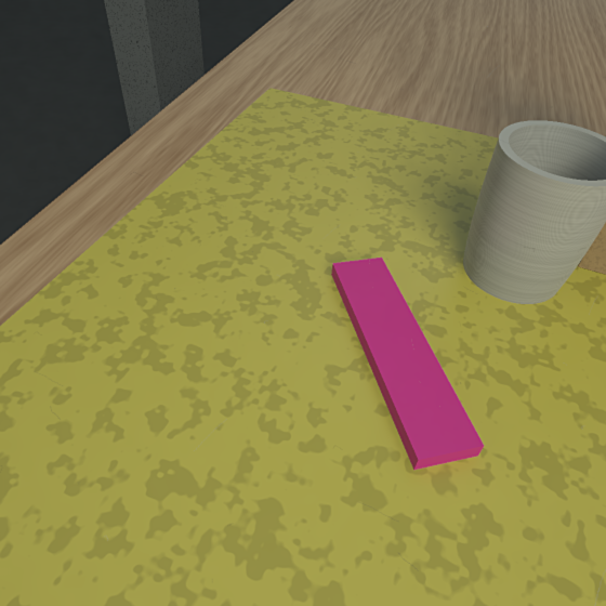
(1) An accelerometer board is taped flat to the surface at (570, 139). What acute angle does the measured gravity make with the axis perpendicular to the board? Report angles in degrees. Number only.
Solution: 90
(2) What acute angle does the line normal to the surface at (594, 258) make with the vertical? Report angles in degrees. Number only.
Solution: 90
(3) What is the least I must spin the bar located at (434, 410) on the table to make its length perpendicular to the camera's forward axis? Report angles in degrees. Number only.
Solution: 76
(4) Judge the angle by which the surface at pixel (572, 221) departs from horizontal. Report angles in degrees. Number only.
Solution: 89
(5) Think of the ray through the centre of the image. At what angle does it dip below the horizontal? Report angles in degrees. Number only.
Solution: 45
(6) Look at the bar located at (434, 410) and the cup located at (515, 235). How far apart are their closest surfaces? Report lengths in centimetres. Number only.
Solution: 4.8
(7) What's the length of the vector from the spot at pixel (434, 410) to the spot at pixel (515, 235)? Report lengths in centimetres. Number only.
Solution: 9.9
